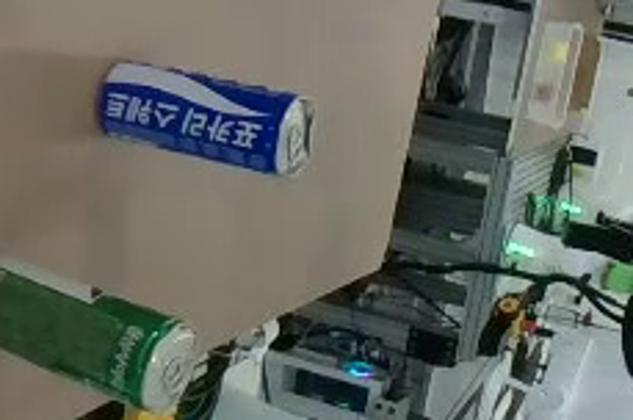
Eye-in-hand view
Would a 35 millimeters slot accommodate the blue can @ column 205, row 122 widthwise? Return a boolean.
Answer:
False
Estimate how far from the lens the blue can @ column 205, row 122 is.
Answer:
About 58.1 centimeters.
